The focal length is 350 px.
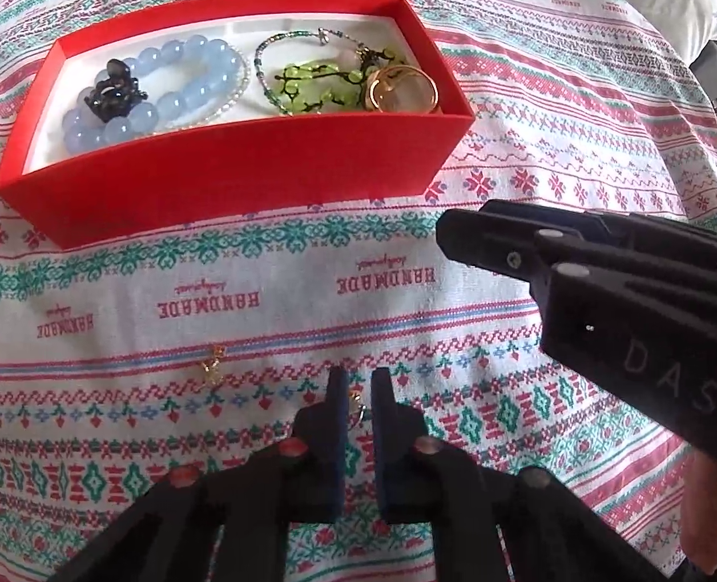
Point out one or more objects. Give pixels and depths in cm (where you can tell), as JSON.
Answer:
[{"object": "small gold earring", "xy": [355, 401]}, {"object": "blue bead bracelet", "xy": [168, 97]}, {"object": "red box", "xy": [234, 183], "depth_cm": 11.7}]

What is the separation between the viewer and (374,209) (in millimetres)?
153

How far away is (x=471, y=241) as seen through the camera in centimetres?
10.9

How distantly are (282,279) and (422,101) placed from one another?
9.1 centimetres

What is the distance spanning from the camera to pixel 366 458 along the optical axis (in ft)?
0.40

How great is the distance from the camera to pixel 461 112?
0.12 m

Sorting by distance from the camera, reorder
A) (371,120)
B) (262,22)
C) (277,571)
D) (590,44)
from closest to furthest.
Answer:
1. (277,571)
2. (371,120)
3. (262,22)
4. (590,44)

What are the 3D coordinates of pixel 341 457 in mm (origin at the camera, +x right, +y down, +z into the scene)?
(-4, 38, 74)

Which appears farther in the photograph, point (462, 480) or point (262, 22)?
point (262, 22)

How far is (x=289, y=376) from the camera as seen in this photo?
128mm

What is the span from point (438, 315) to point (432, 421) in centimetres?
4.4

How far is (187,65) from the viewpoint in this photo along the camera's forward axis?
114 mm

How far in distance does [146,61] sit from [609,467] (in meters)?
0.30

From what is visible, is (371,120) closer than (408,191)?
Yes

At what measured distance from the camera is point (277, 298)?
0.13 m

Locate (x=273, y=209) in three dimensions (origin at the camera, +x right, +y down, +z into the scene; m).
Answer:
(-0.035, -0.034, 0.141)

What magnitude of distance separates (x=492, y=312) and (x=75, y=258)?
18.7cm

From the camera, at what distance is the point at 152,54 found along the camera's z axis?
0.351 ft
